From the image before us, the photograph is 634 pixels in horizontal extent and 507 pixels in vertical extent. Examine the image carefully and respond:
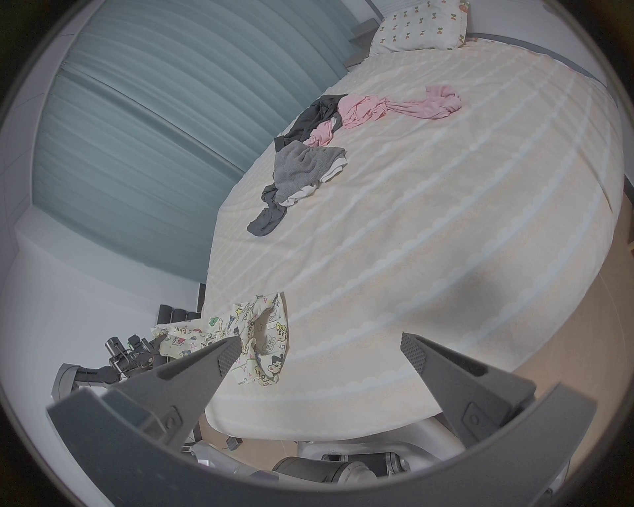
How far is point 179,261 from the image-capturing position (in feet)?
5.893

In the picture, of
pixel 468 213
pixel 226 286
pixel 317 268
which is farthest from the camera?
pixel 226 286

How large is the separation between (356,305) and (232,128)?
1555mm

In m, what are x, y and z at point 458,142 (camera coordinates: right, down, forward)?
(0.268, -0.211, 0.227)

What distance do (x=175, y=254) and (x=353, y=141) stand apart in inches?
88.81

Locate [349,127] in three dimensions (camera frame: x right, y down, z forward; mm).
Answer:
(109, -421, 481)

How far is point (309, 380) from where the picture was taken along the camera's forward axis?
257 millimetres

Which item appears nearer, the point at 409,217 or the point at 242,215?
the point at 409,217

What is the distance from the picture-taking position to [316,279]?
0.337 meters

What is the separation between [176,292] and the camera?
1.737m

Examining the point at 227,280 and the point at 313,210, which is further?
the point at 227,280

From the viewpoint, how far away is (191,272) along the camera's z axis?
198.0 cm

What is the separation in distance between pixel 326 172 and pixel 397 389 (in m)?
0.471

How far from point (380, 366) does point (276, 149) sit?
0.679 m

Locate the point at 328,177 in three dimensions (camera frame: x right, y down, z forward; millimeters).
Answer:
(31, -200, 423)

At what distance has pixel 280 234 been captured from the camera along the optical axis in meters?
0.487

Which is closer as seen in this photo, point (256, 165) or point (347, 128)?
point (347, 128)

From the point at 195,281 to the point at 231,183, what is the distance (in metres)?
1.544

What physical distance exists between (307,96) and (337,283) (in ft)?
5.110

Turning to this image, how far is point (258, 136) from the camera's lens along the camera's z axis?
47.73 inches

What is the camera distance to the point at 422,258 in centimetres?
22.0

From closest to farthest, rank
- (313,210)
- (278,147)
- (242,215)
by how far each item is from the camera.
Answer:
(313,210) < (278,147) < (242,215)

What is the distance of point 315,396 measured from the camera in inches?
9.33
